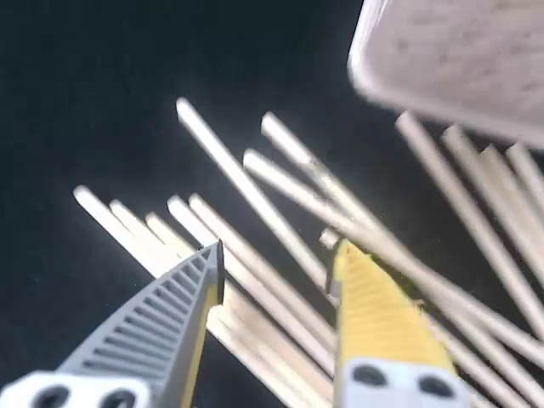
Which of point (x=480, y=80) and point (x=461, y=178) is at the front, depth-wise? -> point (x=480, y=80)
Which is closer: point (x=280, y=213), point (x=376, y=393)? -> point (x=376, y=393)
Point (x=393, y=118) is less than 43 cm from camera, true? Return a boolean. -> True
